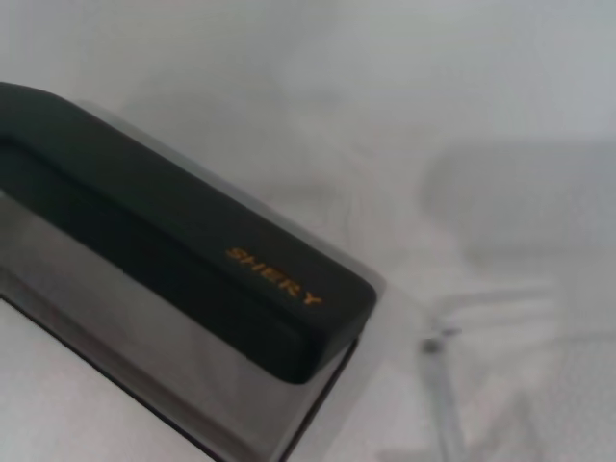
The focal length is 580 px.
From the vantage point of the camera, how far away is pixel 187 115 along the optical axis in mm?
263

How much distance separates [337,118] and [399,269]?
0.237ft

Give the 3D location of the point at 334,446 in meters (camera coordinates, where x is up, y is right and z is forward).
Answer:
(-0.080, 0.007, 0.221)

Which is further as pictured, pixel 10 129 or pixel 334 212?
pixel 334 212

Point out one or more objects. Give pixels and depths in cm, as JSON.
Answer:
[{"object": "lid", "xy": [193, 241], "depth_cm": 17.2}, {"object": "small hinge", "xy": [436, 342], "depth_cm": 22.5}]

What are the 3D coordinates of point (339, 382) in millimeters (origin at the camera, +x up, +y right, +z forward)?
(-58, 9, 226)

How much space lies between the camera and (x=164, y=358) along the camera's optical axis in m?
0.236

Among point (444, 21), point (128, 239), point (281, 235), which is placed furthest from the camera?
point (444, 21)

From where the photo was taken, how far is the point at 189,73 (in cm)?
26.9

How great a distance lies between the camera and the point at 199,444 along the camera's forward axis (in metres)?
0.227

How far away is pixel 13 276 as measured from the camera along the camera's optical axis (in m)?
0.249

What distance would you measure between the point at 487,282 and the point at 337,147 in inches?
3.29

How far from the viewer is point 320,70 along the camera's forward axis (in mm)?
262

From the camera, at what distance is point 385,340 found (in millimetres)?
228

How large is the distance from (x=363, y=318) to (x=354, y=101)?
4.24 inches

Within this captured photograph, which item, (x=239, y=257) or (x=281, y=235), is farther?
(x=281, y=235)

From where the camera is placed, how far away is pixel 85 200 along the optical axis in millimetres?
175

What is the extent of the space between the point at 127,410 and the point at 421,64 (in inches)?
7.48
